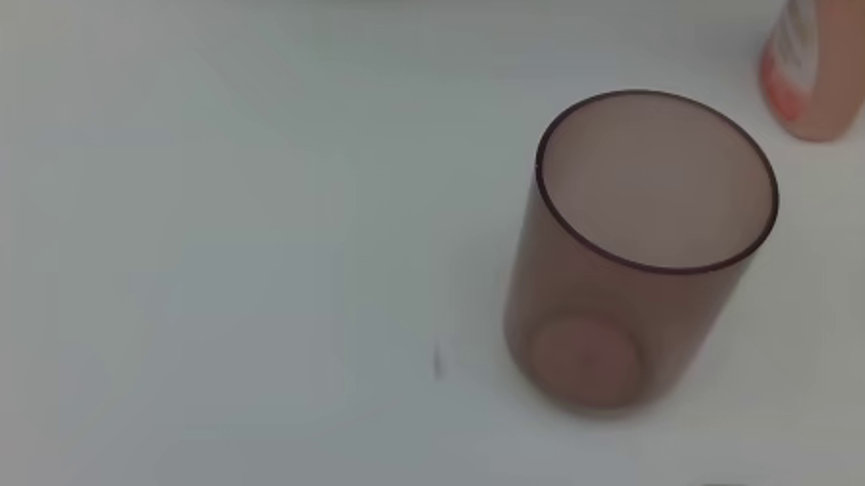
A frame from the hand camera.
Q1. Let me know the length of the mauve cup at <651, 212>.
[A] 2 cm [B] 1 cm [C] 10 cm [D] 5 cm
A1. C

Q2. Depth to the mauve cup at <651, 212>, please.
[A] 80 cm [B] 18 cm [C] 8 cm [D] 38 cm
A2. D

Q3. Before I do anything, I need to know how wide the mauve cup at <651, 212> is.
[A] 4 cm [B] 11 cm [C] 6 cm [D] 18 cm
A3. C

